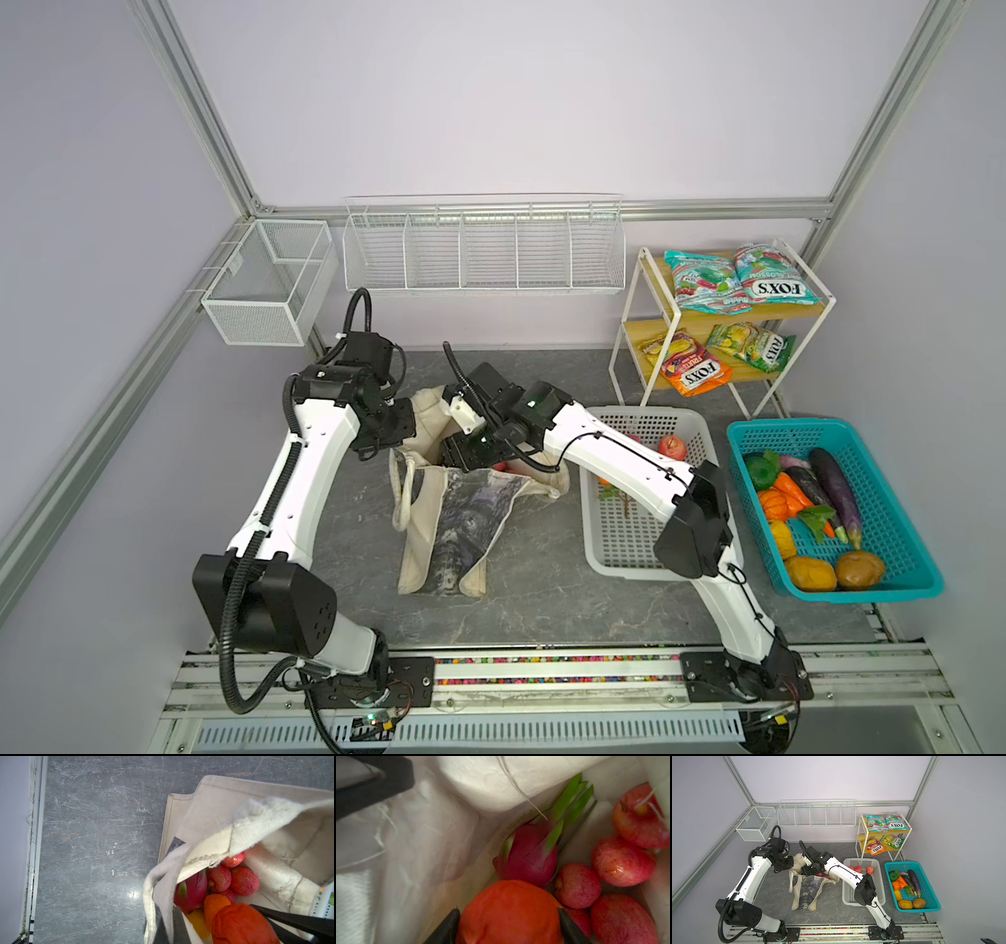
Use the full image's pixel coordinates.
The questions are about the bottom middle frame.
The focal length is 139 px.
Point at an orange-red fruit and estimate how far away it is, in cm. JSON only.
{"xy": [509, 932], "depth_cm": 7.1}
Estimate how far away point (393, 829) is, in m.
0.080
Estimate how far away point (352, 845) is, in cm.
6.9
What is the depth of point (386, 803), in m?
0.078
